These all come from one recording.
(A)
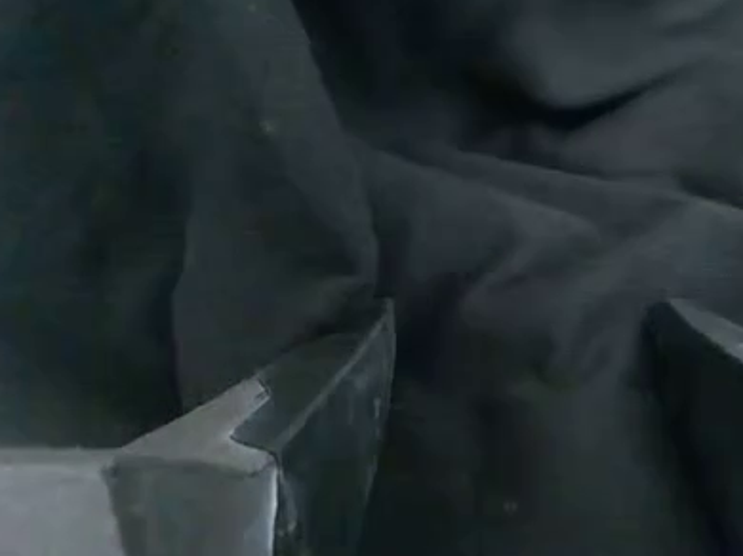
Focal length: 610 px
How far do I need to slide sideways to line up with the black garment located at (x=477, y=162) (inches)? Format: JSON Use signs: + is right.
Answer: {"right_in": -0.3}
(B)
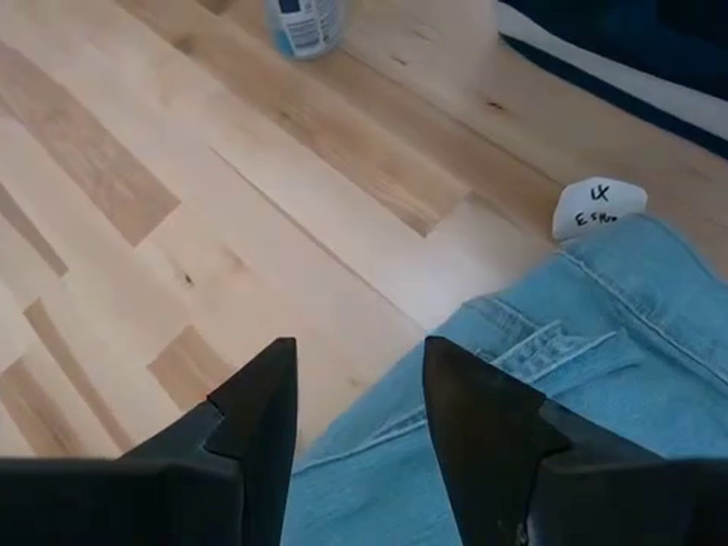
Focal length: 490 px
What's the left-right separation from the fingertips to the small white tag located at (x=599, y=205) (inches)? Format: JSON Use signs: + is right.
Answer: {"right_in": 5.8}
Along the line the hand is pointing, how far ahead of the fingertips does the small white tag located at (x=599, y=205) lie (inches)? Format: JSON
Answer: {"value_in": 6.5}
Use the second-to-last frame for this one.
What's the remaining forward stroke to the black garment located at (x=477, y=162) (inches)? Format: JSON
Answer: {"value_in": 0.9}
